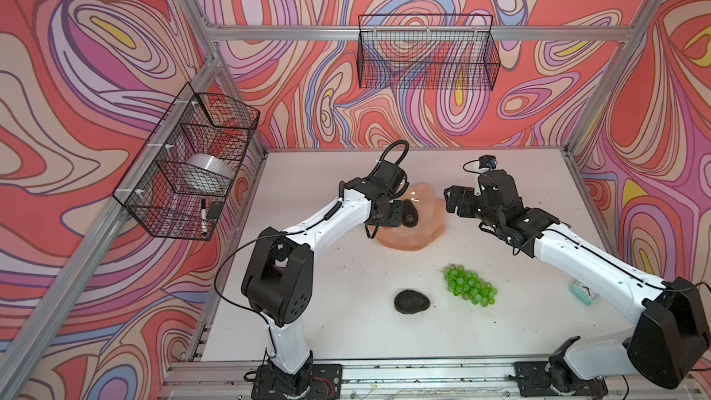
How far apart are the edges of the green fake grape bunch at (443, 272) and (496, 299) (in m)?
0.149
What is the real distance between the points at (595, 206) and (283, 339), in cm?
106.9
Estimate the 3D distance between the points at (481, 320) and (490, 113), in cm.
69.9
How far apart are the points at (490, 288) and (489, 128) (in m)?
0.613
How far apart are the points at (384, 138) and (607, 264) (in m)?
0.894
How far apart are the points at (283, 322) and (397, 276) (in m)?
0.452
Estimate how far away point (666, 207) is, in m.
0.824
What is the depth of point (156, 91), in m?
0.742
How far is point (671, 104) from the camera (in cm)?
80.8
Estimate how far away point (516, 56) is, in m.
1.010
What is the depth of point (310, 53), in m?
0.985
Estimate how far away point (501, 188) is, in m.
0.603
